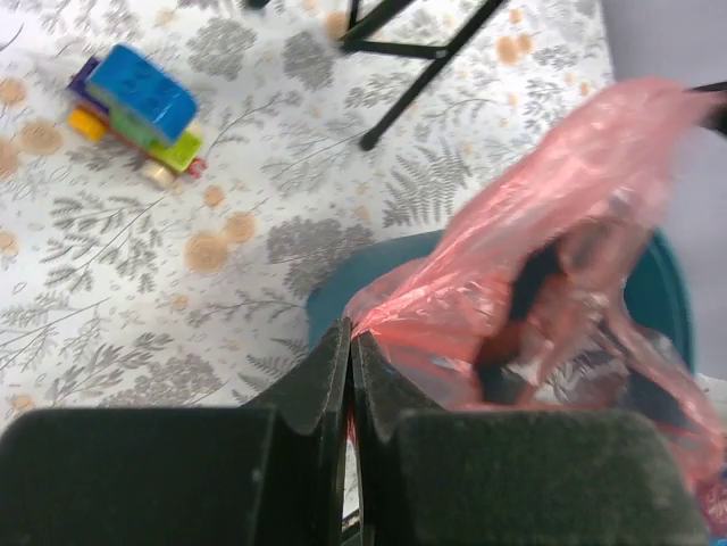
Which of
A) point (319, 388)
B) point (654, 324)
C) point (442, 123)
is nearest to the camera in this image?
point (319, 388)

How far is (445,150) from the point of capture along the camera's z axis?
1.858 feet

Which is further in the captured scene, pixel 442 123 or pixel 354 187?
pixel 442 123

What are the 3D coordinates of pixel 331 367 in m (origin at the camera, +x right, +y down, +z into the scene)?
(-0.005, 0.020, 0.099)

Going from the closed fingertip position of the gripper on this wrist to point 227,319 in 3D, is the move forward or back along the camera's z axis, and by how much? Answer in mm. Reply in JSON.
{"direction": "forward", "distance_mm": 289}

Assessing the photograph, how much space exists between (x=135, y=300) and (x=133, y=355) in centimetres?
4.9

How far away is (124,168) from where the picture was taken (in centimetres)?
39.2

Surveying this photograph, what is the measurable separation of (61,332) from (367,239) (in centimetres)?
31.1

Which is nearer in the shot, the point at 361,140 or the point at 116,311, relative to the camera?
the point at 116,311

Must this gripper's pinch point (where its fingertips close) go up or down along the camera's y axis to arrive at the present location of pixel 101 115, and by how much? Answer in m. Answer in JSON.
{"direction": "up", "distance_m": 0.142}

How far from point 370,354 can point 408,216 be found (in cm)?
44.6

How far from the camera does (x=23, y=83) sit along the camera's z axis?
1.165ft

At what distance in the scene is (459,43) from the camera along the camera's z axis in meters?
0.354

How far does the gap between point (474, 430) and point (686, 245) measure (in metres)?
0.959

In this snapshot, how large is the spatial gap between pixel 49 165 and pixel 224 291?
0.180m

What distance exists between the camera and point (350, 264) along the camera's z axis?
0.467m

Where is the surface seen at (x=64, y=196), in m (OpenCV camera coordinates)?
(-0.244, -0.068, 0.370)

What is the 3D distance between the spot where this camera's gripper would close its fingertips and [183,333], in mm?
316

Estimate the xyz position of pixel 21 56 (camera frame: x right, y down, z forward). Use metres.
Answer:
(-0.268, -0.177, 0.354)

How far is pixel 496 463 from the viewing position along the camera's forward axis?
31mm

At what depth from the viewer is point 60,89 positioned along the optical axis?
36.7cm

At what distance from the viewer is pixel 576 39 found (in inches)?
27.12

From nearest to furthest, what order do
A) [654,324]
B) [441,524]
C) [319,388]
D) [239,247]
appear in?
[441,524] → [319,388] → [654,324] → [239,247]

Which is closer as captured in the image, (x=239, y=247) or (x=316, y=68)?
(x=239, y=247)

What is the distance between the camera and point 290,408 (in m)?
0.076

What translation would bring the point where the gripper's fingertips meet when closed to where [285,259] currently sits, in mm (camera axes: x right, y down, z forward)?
(-71, -36, 317)

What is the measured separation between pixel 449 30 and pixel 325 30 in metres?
0.180
